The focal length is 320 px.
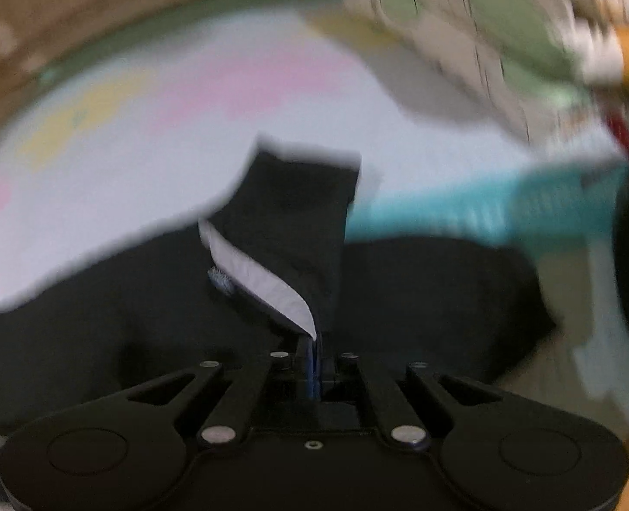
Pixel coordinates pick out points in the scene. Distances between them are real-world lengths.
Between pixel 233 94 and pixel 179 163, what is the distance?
13.7 cm

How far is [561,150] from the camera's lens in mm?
285

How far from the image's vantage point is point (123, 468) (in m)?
0.040

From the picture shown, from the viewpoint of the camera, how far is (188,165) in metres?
0.306

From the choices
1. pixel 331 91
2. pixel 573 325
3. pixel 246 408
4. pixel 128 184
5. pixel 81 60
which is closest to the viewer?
pixel 246 408

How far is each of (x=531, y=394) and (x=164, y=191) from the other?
352 mm

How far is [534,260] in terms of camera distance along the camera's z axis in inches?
8.44

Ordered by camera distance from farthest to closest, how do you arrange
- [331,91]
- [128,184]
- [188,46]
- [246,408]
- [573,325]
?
[188,46], [331,91], [128,184], [573,325], [246,408]

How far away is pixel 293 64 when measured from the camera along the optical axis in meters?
0.410

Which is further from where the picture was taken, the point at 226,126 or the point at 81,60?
the point at 81,60

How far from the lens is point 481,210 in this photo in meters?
0.245

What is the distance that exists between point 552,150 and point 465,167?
14.2cm

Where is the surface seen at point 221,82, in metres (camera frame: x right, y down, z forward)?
(-0.133, -0.249, 0.403)

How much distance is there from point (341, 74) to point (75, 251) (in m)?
0.383

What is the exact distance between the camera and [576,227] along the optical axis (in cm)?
22.8

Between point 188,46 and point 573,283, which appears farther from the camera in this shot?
point 188,46

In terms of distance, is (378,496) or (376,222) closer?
(378,496)

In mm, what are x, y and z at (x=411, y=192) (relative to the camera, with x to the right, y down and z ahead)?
(81, -54, 259)

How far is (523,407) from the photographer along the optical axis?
0.185 feet

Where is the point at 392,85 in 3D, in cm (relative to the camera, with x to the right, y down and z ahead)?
(9.8, -21.5, 35.9)

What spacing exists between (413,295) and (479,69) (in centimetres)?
30.3

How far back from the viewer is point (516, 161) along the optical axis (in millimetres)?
276

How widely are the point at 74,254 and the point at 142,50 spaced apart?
624 mm
